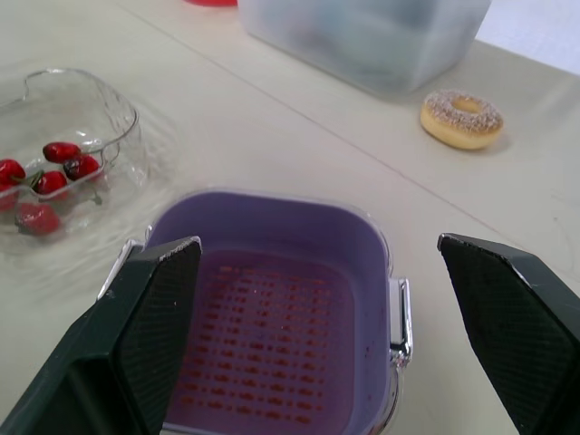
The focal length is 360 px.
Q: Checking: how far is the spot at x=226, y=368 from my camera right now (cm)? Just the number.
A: 22.4
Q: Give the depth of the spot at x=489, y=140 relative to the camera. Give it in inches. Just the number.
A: 15.2
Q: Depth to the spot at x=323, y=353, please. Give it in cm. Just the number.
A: 23.0
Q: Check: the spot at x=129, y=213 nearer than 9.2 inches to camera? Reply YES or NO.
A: NO
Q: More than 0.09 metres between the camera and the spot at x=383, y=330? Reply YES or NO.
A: YES
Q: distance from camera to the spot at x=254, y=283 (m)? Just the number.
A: 0.259
